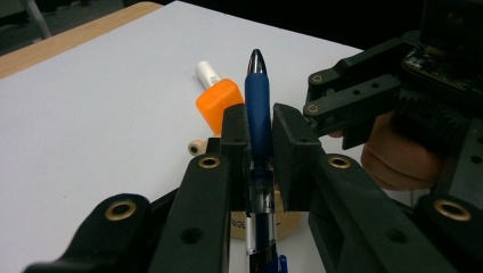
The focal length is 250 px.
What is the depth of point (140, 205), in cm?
6.1
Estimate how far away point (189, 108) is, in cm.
31.0
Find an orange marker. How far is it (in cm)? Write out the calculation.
Position in the image: (220, 96)
Edge pixels: (199, 110), (225, 78)
Apparent size = √((225 − 199)² + (110 − 78)²) = 41 px
Actual size ≈ 2.4 cm
Depth = focal length × actual size ÷ apparent size = 250 × 2.4 ÷ 41 = 14.6 cm
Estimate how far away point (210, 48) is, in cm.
41.8
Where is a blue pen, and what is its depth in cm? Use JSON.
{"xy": [262, 256], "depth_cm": 8.2}
